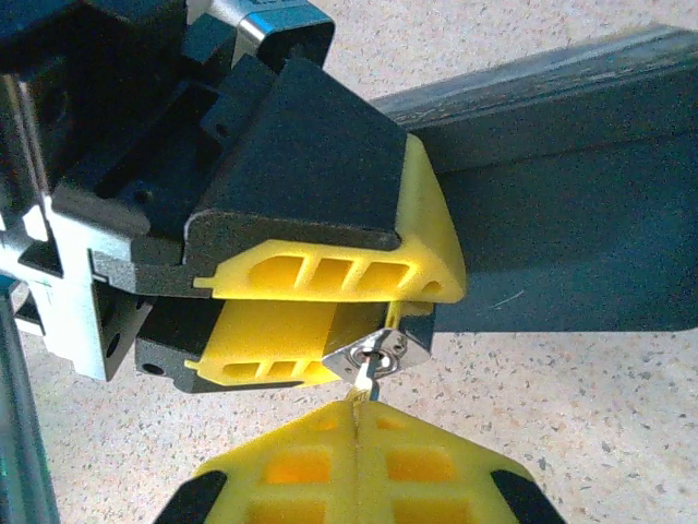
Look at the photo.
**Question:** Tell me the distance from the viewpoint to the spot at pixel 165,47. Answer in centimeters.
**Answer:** ~8.0 cm

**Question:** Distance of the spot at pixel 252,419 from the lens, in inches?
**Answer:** ~10.4 in

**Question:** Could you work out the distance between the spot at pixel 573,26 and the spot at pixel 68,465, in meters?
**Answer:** ~0.484 m

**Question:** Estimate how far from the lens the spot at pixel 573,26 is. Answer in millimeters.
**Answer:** ~282 mm

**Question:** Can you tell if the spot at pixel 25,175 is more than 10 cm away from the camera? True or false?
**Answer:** False

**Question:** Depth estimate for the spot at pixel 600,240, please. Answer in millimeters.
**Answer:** ~122 mm

